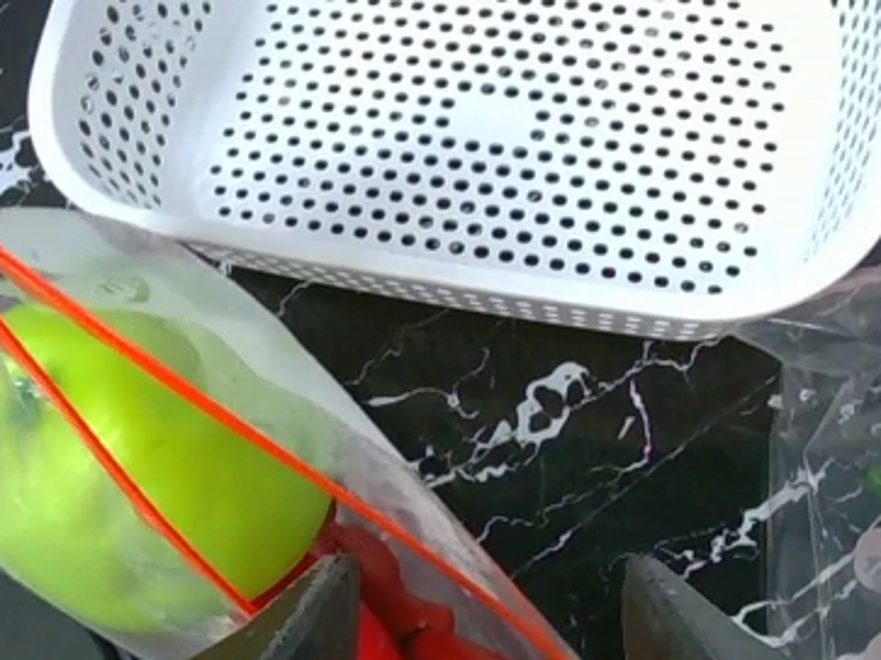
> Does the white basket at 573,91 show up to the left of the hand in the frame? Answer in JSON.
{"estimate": false}
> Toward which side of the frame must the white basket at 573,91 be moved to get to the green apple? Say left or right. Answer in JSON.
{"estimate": "left"}
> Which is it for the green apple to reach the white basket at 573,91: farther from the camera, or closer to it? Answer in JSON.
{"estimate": "farther"}
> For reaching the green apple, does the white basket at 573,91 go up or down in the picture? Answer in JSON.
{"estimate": "down"}
